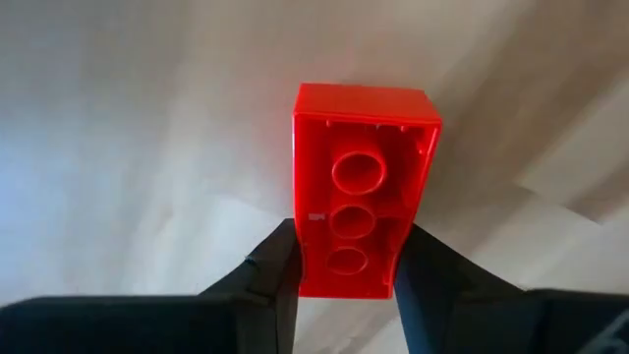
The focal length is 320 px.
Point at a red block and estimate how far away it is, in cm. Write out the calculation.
Location: (366, 128)
Opposite edges: (295, 189), (419, 195)
Size in the image = sqrt((419 - 295)^2 + (195 - 189)^2) = 124 px
Real size ≈ 3.1 cm
Distance = focal length * real size / size in the image = 320 * 3.1 / 124 = 8.0 cm
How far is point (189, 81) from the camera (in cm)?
8.6
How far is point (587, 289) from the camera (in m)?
0.146
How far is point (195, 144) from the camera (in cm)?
9.7
